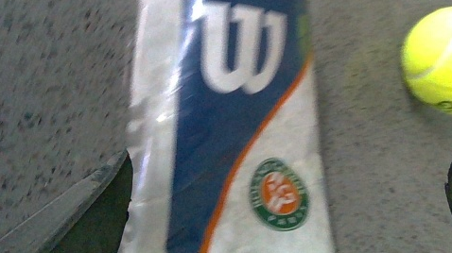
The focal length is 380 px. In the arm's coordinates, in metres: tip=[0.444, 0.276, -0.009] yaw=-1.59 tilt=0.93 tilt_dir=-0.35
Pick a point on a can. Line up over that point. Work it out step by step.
Can: at (227, 226)
Where the gripper would land: (228, 176)
Offset right in the image ≈ 0.001 m
Offset up in the image ≈ -0.017 m
Image right, in the arm's axes = (cos(yaw), sin(yaw)) = (cos(-1.59), sin(-1.59)) = (-0.019, -1.000)
Image up, in the arm's axes = (-sin(yaw), cos(yaw)) = (1.000, -0.019)
Move = offset right × image right + offset up × image up = 0.001 × (-0.019, -1.000) + (-0.017) × (1.000, -0.019) = (-0.017, -0.001) m
Target = tip + move = (0.444, 0.276) + (-0.017, -0.001) = (0.427, 0.275) m
Distance to move = √((-0.017)² + (-0.001)²) = 0.017 m
Lined up to begin with (within 0.02 m)? 0.017 < 0.02, so yes
